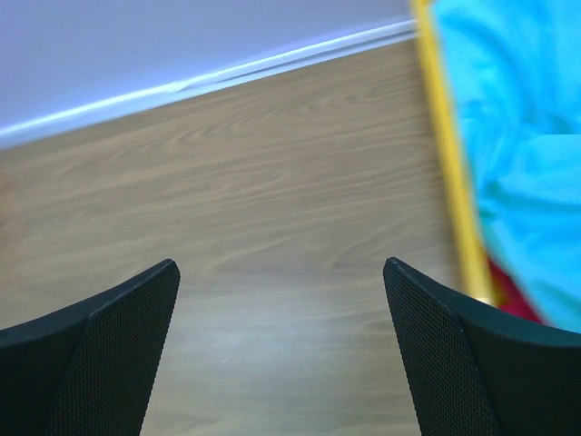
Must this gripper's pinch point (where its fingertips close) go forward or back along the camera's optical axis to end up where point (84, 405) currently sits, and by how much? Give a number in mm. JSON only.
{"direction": "back", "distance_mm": 66}

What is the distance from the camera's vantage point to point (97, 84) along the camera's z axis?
0.493 metres

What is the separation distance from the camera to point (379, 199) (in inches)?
13.69

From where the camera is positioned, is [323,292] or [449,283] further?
[323,292]

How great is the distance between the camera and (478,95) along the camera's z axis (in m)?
0.284

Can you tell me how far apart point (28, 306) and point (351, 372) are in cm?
41.6

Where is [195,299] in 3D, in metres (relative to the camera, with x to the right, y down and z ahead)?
(-0.104, 0.084, 0.379)

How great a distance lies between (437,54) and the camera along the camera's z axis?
304mm

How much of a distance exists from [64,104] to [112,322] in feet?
1.848

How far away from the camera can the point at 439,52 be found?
0.303m

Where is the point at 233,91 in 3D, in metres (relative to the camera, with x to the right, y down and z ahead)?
(-0.075, -0.162, 0.449)

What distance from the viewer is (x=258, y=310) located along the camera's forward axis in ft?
1.158

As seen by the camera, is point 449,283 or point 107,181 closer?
point 449,283

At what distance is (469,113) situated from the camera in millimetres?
283

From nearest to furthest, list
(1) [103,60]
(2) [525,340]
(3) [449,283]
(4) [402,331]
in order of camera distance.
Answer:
(2) [525,340], (4) [402,331], (3) [449,283], (1) [103,60]

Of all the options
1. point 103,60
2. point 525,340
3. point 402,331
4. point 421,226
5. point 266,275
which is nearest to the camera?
point 525,340

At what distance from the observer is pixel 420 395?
109 millimetres

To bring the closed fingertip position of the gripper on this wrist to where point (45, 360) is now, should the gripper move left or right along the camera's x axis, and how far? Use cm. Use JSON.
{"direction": "left", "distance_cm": 4.3}

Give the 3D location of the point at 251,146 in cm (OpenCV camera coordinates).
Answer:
(-4.9, -8.5, 41.5)

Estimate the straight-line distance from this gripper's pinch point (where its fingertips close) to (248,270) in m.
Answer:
0.226

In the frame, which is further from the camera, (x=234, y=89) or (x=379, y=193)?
(x=234, y=89)

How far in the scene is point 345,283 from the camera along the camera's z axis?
334 mm

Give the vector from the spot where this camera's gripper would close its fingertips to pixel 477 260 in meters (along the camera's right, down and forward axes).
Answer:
(0.140, 0.010, 0.108)

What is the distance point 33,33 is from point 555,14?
0.527m

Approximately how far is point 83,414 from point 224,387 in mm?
283

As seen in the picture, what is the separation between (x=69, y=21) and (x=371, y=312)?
450mm
